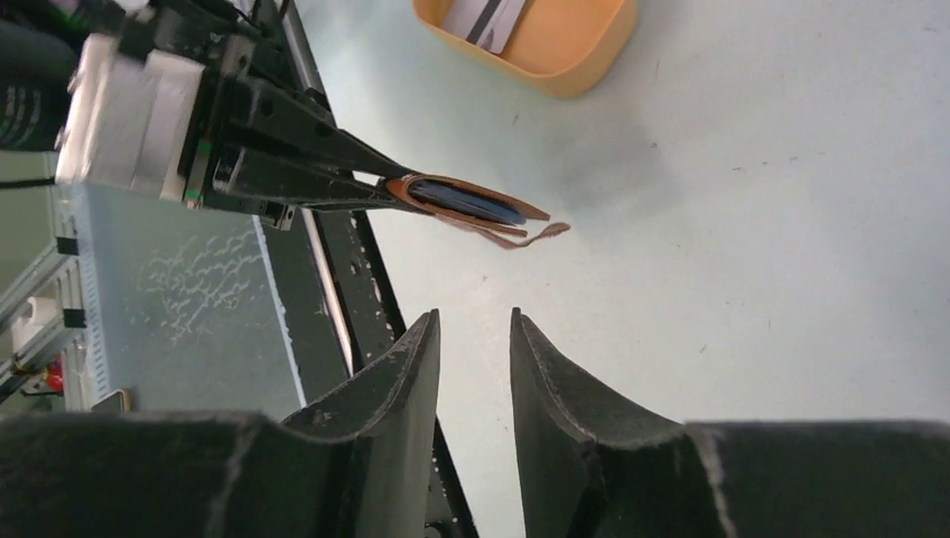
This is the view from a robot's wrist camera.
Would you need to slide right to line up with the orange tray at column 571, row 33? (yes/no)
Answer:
Yes.
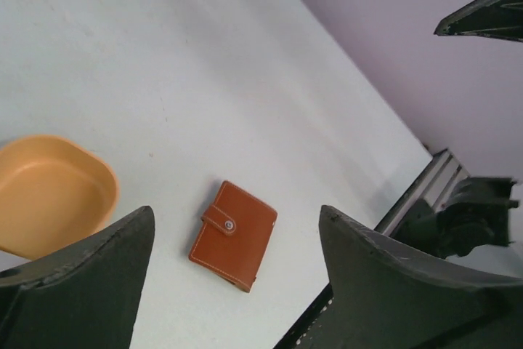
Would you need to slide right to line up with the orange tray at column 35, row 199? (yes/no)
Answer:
No.
